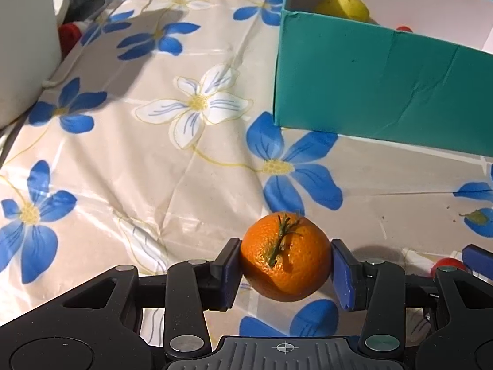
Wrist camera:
the dimpled orange at <284, 256> width, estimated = 34 mm
camera-to-dimpled orange at <284, 256> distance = 117 mm
